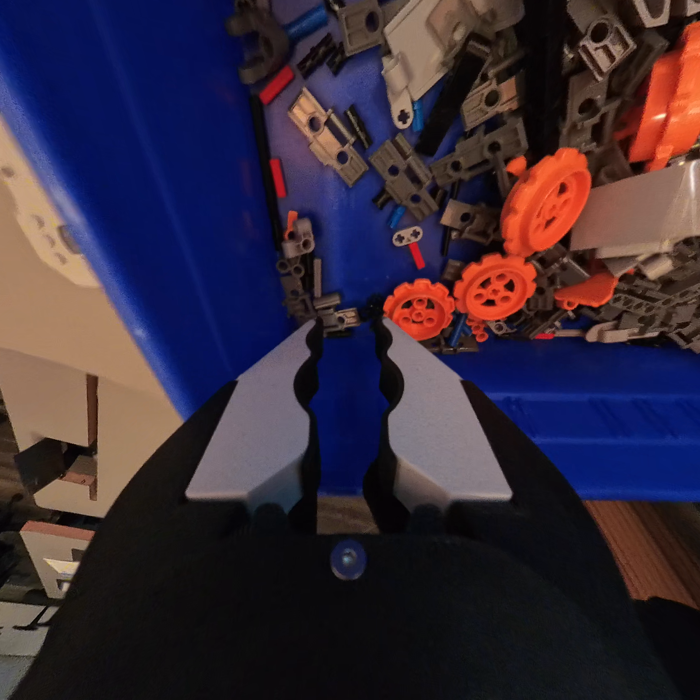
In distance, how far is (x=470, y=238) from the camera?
0.15 metres

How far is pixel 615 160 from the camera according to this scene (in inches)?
4.62

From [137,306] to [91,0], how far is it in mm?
58

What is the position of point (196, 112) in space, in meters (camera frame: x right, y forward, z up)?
(-0.045, 0.089, 0.070)

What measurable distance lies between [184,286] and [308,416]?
0.174ft

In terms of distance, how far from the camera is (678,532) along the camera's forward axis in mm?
337

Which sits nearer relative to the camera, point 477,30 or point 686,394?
point 477,30

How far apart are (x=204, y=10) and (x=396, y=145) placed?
76 millimetres

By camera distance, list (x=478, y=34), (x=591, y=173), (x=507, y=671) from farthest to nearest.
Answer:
(x=591, y=173)
(x=478, y=34)
(x=507, y=671)

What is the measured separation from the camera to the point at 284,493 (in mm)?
69

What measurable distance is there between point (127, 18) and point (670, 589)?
547 millimetres

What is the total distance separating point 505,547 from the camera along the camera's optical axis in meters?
0.05

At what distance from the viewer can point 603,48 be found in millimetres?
94

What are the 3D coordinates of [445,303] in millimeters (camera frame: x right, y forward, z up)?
(53, 168, 26)

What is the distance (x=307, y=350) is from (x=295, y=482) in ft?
0.16

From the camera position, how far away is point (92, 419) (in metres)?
0.71

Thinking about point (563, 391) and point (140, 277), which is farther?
point (563, 391)

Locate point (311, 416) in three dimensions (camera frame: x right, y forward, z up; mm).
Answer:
(-11, 82, -18)

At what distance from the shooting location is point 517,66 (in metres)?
0.11

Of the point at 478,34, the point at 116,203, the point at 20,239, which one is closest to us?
the point at 116,203

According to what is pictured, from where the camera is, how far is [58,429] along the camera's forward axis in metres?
0.72

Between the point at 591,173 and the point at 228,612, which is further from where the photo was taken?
the point at 591,173

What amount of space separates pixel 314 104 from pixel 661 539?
521mm
